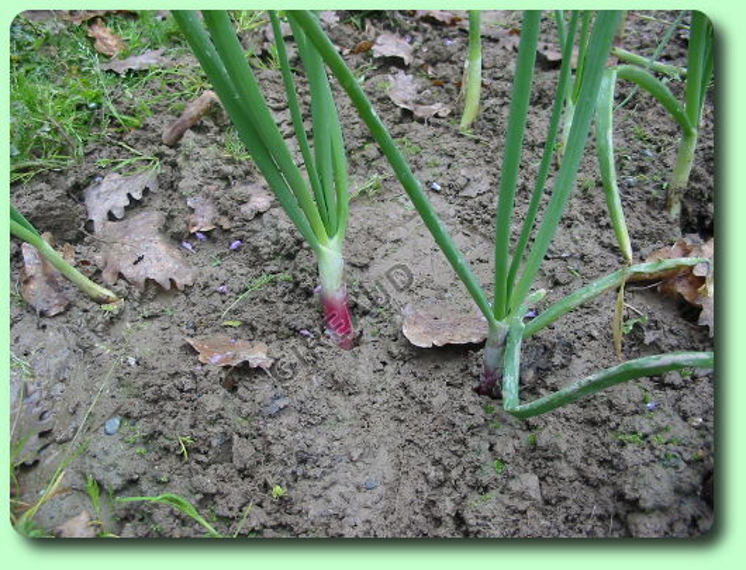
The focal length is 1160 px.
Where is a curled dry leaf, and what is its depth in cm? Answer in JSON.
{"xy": [690, 276], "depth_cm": 88.4}
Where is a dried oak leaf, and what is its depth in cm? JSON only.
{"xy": [142, 252], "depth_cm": 94.8}
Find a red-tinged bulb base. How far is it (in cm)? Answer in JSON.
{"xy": [338, 318], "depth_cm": 89.5}
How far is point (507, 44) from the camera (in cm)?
113.3
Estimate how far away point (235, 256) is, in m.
0.96
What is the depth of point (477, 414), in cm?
83.4
